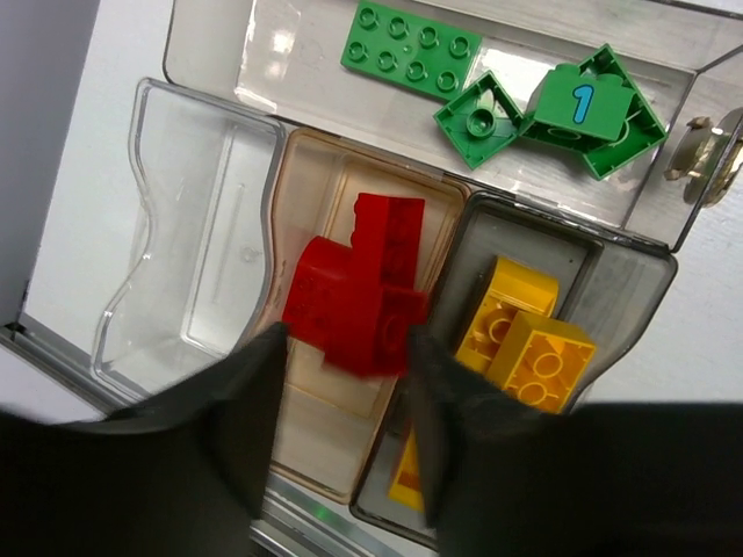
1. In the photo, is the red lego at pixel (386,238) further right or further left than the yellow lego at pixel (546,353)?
Left.
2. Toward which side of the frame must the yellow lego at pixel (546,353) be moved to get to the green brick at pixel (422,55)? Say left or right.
Left.
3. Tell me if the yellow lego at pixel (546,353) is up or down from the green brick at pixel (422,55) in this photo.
Down.
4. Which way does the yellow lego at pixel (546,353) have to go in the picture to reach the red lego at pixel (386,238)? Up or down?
Up.
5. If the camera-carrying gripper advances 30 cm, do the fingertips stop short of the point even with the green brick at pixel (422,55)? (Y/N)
N.
